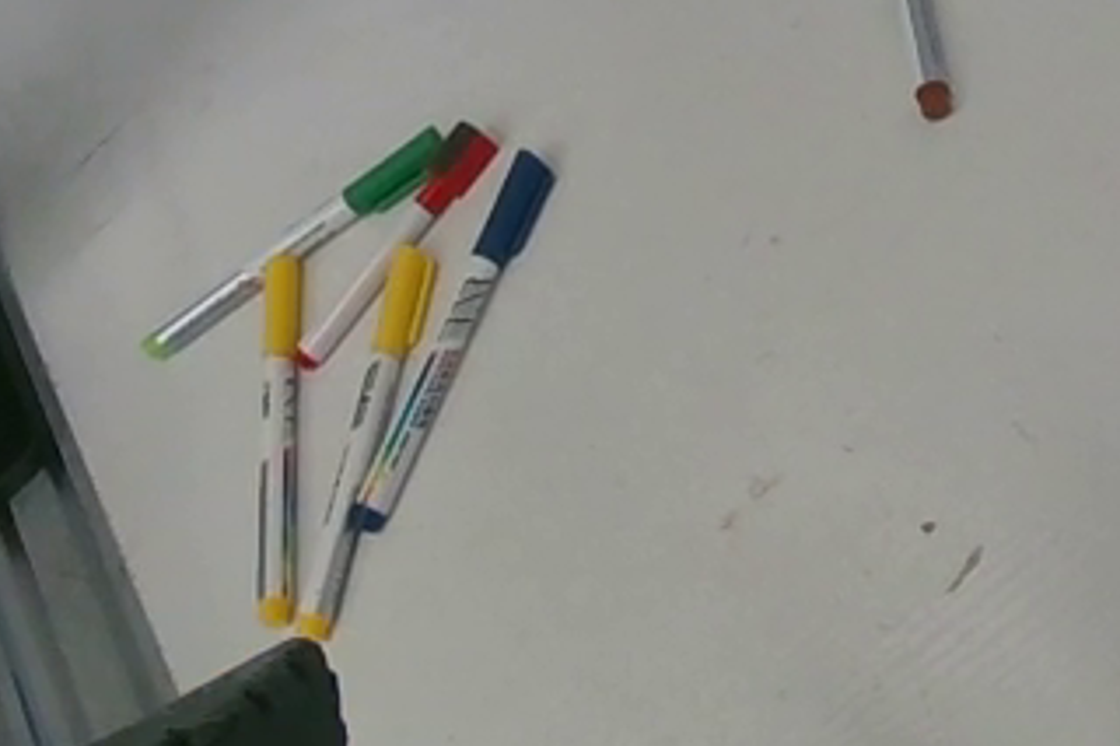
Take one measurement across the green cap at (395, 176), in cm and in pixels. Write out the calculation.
Physical span ≈ 4.2 cm
Edge pixels: (351, 210), (443, 140)
Span in pixels = √((443 - 351)² + (210 - 140)²) = 116 px
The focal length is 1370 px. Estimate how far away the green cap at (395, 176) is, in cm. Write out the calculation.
Distance from the camera = focal length · physical span / span in pixels = 1370 · 4.2 / 116 = 49.6 cm
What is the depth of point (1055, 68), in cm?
40.5
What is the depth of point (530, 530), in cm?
42.7
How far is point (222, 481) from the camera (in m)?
0.487
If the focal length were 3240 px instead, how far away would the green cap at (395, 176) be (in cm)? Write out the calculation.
Distance from the camera = focal length · physical span / span in pixels = 3240 · 4.2 / 116 = 117.3 cm
